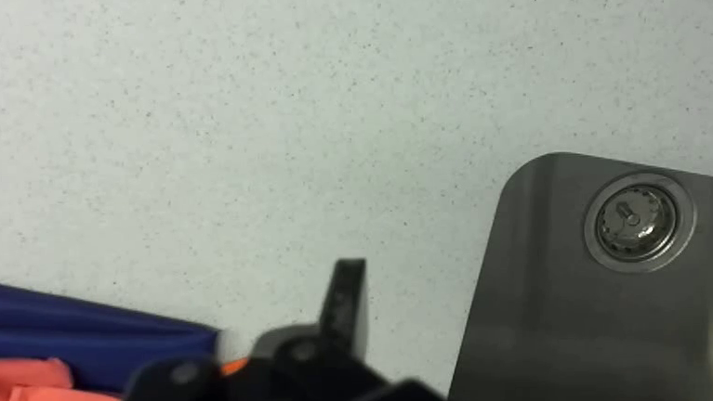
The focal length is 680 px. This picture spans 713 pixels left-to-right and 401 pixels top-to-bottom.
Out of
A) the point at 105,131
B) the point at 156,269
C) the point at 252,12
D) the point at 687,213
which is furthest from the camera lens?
the point at 687,213

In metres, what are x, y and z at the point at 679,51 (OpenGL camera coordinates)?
(0.224, 0.103, -0.455)

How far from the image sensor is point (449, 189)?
1.643ft

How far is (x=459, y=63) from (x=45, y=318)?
0.363m

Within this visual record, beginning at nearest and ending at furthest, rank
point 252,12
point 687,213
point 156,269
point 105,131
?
point 252,12 < point 105,131 < point 156,269 < point 687,213

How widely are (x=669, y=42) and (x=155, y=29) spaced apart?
0.347m

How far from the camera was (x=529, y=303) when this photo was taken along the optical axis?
711 mm

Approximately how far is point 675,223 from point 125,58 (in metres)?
0.544

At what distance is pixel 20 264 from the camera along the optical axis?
534mm

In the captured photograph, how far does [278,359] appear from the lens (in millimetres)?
115

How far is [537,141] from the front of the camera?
0.484 m

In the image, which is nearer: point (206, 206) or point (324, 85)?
point (324, 85)

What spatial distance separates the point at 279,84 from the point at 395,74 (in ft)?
0.262

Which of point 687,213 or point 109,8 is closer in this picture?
point 109,8

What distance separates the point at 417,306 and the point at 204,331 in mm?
168

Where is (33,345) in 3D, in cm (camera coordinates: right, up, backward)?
(-24.0, -10.9, -53.4)

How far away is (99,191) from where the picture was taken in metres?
0.509

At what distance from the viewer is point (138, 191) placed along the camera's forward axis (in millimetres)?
508

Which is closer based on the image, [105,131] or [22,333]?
[105,131]

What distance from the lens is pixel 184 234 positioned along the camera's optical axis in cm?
52.1

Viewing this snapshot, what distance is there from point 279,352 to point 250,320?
44.5 cm

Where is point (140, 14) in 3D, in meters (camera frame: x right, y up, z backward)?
(-0.140, 0.122, -0.458)

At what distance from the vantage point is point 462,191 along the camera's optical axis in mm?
501
